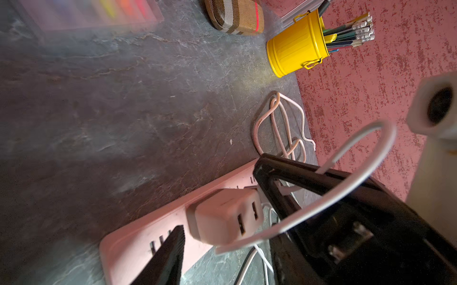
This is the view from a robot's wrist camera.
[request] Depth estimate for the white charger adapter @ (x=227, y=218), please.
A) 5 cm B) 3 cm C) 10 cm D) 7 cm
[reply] C
